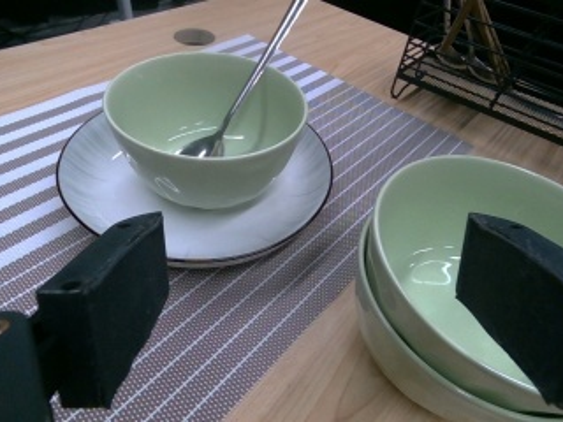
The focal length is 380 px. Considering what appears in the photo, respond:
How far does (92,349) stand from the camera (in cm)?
6.4

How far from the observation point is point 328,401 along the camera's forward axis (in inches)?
7.49

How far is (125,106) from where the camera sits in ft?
0.791

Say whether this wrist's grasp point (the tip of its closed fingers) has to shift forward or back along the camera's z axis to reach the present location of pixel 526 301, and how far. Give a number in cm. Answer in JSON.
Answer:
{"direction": "back", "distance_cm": 3.9}

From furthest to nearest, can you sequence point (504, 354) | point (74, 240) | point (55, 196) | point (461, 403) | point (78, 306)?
point (55, 196) → point (74, 240) → point (504, 354) → point (461, 403) → point (78, 306)

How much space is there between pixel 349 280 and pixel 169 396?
0.401 feet

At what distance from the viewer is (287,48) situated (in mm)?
465

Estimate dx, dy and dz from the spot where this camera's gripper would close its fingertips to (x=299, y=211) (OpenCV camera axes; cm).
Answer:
(0.4, -0.7, 14.3)

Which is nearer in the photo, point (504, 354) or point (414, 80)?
point (504, 354)

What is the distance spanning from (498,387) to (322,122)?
27.8 cm

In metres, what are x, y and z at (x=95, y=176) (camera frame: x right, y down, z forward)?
(-0.127, -0.023, 0.259)

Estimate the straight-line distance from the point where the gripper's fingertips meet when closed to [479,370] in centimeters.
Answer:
7.2

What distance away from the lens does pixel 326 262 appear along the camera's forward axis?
249mm

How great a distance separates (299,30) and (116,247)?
502mm

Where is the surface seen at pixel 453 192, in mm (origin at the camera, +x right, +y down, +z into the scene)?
(93, -10, 208)

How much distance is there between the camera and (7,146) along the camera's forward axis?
0.945 ft

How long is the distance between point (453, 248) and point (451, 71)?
0.925ft

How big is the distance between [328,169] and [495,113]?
0.195m

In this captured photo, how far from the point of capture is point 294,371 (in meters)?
0.199

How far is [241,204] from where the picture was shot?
0.263m

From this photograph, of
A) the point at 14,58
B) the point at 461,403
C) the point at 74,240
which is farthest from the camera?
the point at 14,58

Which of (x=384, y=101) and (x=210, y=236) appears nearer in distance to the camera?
(x=210, y=236)

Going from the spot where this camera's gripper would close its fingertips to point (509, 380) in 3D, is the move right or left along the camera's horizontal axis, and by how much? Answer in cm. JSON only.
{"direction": "right", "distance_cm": 6.4}

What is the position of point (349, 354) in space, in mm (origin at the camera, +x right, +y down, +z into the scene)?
(37, 78, 209)

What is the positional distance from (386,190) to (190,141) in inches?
6.48

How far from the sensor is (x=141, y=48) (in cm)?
42.4
